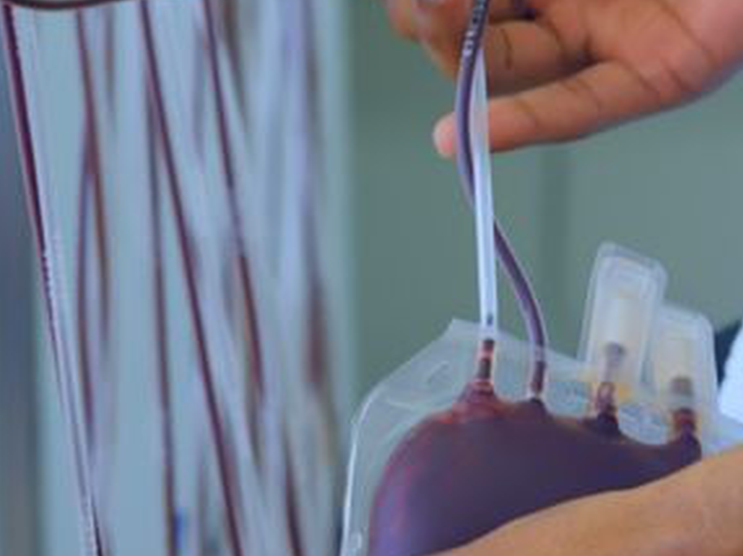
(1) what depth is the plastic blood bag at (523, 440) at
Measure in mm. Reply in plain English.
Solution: Looking through the camera, the plastic blood bag at (523, 440) is about 857 millimeters away.
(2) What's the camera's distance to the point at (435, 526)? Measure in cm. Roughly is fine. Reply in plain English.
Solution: The point at (435, 526) has a depth from the camera of 84 centimeters.
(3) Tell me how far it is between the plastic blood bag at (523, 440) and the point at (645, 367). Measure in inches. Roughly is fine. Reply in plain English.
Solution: As the crow flies, the plastic blood bag at (523, 440) to the point at (645, 367) is 3 inches.
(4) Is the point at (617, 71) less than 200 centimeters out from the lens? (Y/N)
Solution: Y
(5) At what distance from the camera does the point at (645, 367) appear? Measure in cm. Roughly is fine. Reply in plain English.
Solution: The estimated depth of the point at (645, 367) from the camera is 92 centimeters.
